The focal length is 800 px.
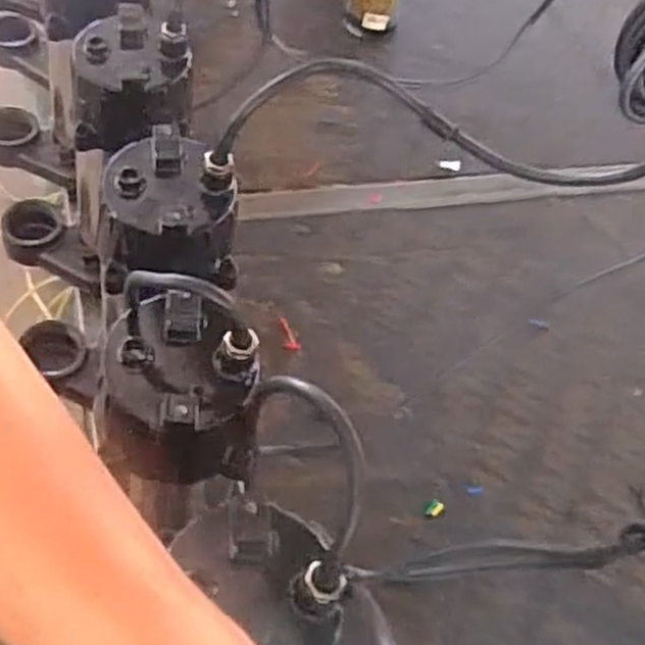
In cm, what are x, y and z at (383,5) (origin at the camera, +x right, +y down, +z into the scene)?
(7.2, -38.1, 95.1)

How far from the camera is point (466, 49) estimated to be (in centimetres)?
100.1

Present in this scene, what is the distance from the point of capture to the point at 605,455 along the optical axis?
73.0 cm

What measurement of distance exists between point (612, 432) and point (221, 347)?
0.454 m

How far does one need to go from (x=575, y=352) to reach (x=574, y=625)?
246mm

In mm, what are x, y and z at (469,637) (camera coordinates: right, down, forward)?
(105, 228, 610)

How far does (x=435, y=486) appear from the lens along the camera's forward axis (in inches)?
26.49

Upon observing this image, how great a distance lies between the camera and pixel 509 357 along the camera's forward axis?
0.758 metres

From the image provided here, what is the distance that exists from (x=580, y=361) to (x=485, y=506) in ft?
0.602

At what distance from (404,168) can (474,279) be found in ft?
0.496

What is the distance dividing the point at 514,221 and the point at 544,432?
238 mm

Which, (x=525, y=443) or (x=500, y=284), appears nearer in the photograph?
(x=525, y=443)

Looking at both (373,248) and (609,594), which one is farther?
(373,248)

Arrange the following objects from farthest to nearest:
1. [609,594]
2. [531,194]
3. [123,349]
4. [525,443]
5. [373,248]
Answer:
1. [531,194]
2. [373,248]
3. [525,443]
4. [609,594]
5. [123,349]

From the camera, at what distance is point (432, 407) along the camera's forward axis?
712 mm

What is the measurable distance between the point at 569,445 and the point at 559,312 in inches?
5.28

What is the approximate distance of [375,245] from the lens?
2.618 ft

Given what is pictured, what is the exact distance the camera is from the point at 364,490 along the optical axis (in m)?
0.652

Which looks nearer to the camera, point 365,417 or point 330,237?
point 365,417

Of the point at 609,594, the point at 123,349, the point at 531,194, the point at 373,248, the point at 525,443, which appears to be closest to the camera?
the point at 123,349

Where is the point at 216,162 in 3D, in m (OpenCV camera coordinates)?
(-0.065, -0.098, 0.479)

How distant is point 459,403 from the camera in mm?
723

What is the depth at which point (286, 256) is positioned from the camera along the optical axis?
0.771 meters
